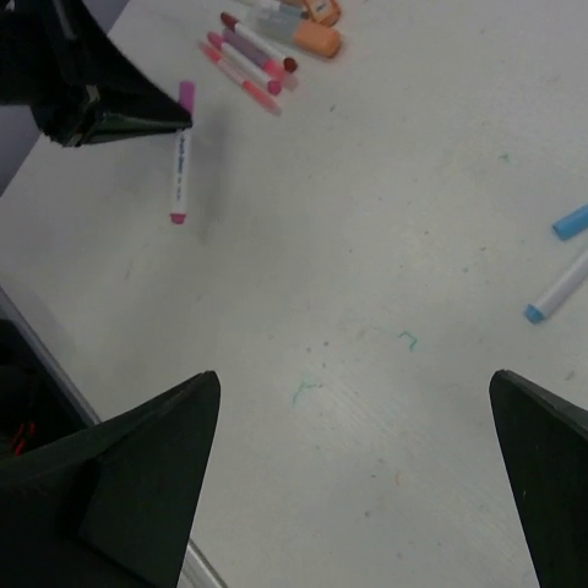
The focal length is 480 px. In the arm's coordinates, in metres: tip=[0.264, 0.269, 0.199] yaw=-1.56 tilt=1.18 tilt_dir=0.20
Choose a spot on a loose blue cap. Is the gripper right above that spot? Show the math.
Loose blue cap: pixel (578, 219)
Going straight down, the gripper lands at: (471, 396)
Error right in the picture ≈ 0.077 m
Error up in the picture ≈ 0.109 m
Picture right, in the arm's axes = (cos(yaw), sin(yaw)) = (cos(-1.56), sin(-1.56)) = (0.011, -1.000)
Picture up, in the arm's axes = (-sin(yaw), cos(yaw)) = (1.000, 0.011)
Move = error right × picture right + error up × picture up = 0.077 × (0.011, -1.000) + 0.109 × (1.000, 0.011) = (0.110, -0.076) m
Target = tip + move = (0.264, 0.269) + (0.110, -0.076) = (0.374, 0.193) m
Length of the move = √(0.110² + (-0.076)²) = 0.134 m
Lined up (within 0.02 m)? 0.134 ≥ 0.02, so no
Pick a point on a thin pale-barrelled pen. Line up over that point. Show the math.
Thin pale-barrelled pen: pixel (180, 165)
Going straight down, the gripper lands at: (471, 396)
Error right in the picture ≈ -0.224 m
Error up in the picture ≈ 0.195 m
Picture right, in the arm's axes = (cos(yaw), sin(yaw)) = (cos(-1.56), sin(-1.56)) = (0.011, -1.000)
Picture up, in the arm's axes = (-sin(yaw), cos(yaw)) = (1.000, 0.011)
Move = error right × picture right + error up × picture up = -0.224 × (0.011, -1.000) + 0.195 × (1.000, 0.011) = (0.193, 0.226) m
Target = tip + move = (0.264, 0.269) + (0.193, 0.226) = (0.457, 0.495) m
Length of the move = √(0.193² + 0.226²) = 0.297 m
Already lined up (within 0.02 m)? 0.297 ≥ 0.02, so no
